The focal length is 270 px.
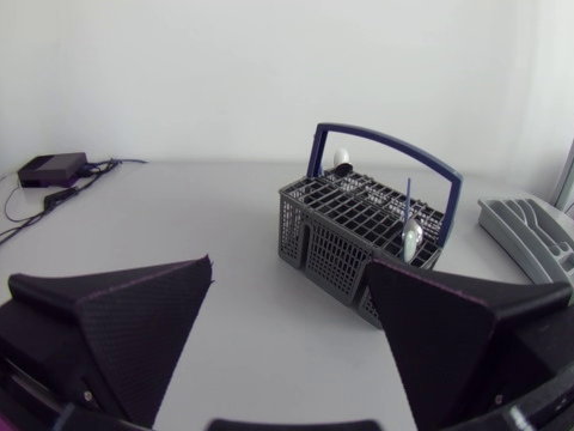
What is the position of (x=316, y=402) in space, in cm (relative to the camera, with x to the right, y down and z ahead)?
(3.0, 20.6, 24.4)

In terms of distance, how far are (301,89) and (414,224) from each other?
0.502 metres

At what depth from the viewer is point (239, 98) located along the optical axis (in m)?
0.639

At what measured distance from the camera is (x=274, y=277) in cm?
40.0

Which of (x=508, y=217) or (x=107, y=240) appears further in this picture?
(x=508, y=217)

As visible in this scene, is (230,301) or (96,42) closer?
(230,301)

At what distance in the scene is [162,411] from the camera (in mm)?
214

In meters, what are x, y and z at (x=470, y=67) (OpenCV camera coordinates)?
(0.569, -0.446, 0.603)

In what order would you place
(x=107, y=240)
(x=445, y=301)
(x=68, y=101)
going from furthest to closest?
(x=68, y=101), (x=107, y=240), (x=445, y=301)

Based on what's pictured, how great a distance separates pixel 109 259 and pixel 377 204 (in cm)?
43.7

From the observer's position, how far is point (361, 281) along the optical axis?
326 mm

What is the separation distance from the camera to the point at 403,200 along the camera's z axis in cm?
38.1

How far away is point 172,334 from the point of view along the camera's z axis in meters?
0.075

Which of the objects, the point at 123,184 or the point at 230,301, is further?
the point at 123,184

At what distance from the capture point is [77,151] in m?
0.656

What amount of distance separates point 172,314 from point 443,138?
0.896 m

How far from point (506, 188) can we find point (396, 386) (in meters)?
0.877

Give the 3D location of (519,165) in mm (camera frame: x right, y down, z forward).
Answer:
(990, -189, 825)

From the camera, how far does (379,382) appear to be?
263 millimetres

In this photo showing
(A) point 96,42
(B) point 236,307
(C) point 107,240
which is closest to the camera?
(B) point 236,307

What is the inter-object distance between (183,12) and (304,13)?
29.9cm

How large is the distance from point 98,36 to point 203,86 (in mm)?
358

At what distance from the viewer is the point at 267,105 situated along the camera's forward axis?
0.657m
